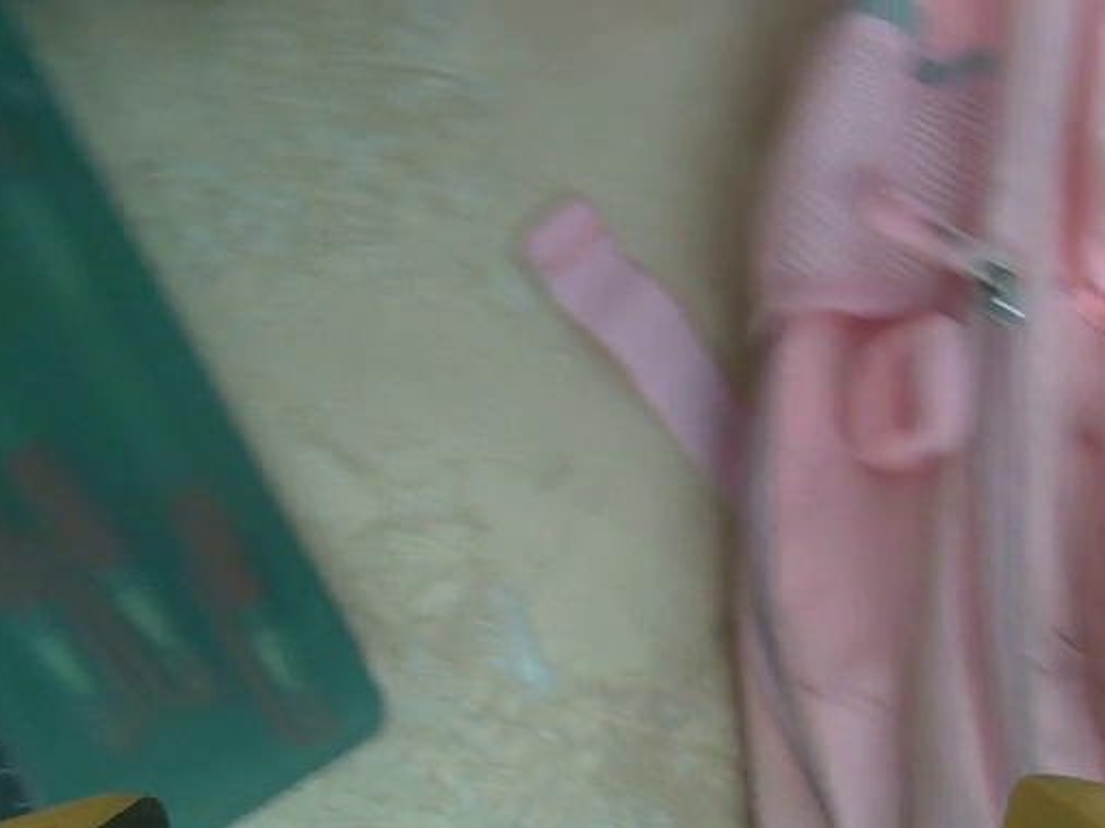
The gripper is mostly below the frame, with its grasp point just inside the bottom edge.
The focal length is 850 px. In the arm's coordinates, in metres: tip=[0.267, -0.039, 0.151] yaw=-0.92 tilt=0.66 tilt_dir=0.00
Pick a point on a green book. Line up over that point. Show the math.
Green book: at (74, 499)
Where the gripper would land: (358, 681)
Error right in the picture ≈ -0.061 m
Error up in the picture ≈ 0.041 m
Picture right, in the arm's axes = (cos(yaw), sin(yaw)) = (cos(-0.92), sin(-0.92)) = (0.606, -0.796)
Picture up, in the arm's axes = (-sin(yaw), cos(yaw)) = (0.796, 0.606)
Move = error right · picture right + error up · picture up = -0.061 · (0.606, -0.796) + 0.041 · (0.796, 0.606) = (-0.004, 0.073) m
New position = tip + move = (0.267, -0.039) + (-0.004, 0.073) = (0.263, 0.034) m
Length of the move = √((-0.004)² + 0.073²) = 0.073 m
Lined up before the move (within 0.02 m)? 0.073 ≥ 0.02, so no
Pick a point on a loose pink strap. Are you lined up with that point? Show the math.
Loose pink strap: at (629, 326)
Where the gripper would land: (358, 681)
Error right in the picture ≈ 0.080 m
Error up in the picture ≈ 0.098 m
Picture right, in the arm's axes = (cos(yaw), sin(yaw)) = (cos(-0.92), sin(-0.92)) = (0.606, -0.796)
Picture up, in the arm's axes = (-sin(yaw), cos(yaw)) = (0.796, 0.606)
Move = error right · picture right + error up · picture up = 0.080 · (0.606, -0.796) + 0.098 · (0.796, 0.606) = (0.126, -0.004) m
New position = tip + move = (0.267, -0.039) + (0.126, -0.004) = (0.393, -0.043) m
Length of the move = √(0.126² + (-0.004)²) = 0.126 m
Lined up (within 0.02 m)? 0.126 ≥ 0.02, so no
